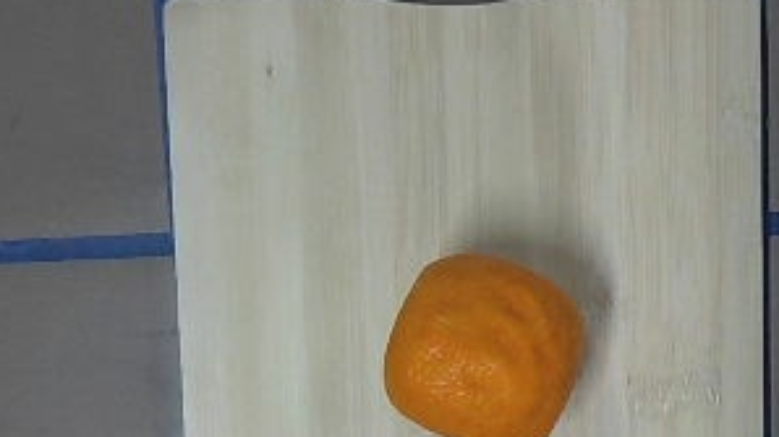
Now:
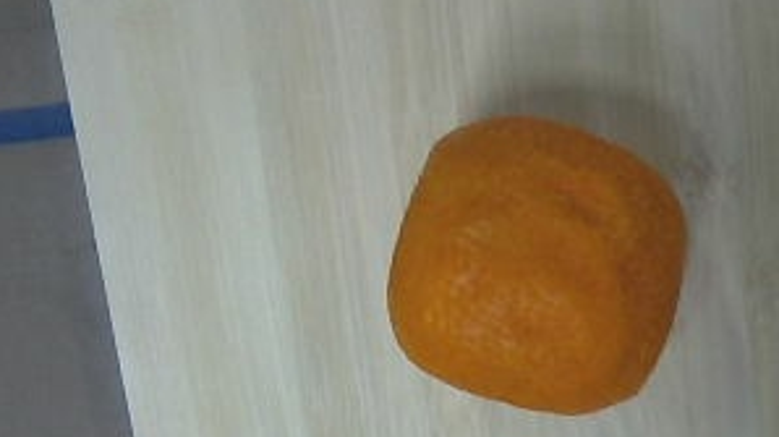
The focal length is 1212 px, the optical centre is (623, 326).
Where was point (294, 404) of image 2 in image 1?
out of view
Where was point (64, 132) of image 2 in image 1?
[163, 252]
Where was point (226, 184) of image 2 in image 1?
[275, 290]
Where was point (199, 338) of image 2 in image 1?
[242, 398]
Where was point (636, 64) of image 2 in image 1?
[561, 227]
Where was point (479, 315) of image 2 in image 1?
[444, 374]
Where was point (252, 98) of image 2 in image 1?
[300, 233]
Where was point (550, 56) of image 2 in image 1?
[504, 219]
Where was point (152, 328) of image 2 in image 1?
[210, 388]
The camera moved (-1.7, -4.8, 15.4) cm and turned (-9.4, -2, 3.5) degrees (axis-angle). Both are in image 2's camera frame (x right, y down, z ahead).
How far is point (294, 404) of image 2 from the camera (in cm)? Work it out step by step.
Same point in image 1: out of view, so can't triangulate
Depth ≈ 36.4 cm
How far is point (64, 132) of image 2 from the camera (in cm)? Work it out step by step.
Same point in image 1: (163, 252)
Lens distortion: small
Without the rotation = (163, 252) rotated by (9.4, 2, -3.5) degrees = (192, 79)
Disparity in x = 192 - 64 = 128 px
Pixels from centre = 192 - 623 = -431 px
Depth = (focal length × move right - pixels from centre × move ahead) / disparity = (1212 × (-1.7) - (-431) × 15.4) / 128 = (-2060.4 - (-6637.4)) / 128 = 4577 / 128 = 35.8 cm
